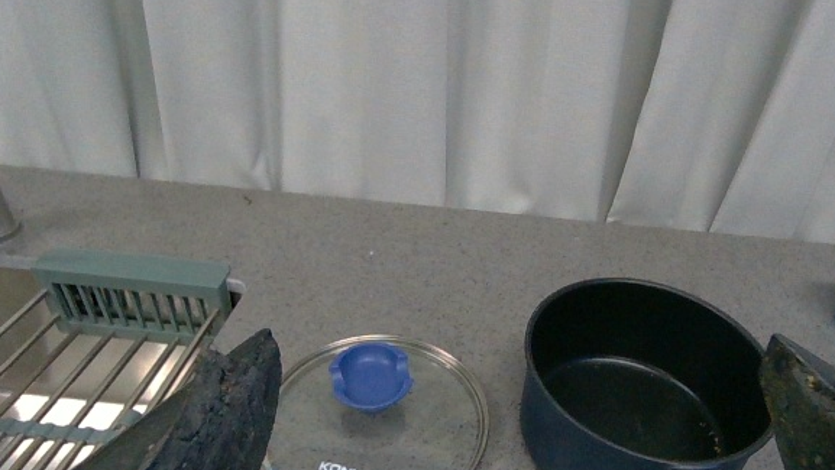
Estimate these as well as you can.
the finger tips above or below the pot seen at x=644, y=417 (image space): above
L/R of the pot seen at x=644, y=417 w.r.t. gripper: right
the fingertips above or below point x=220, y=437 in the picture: above
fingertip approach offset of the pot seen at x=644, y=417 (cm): 24.1
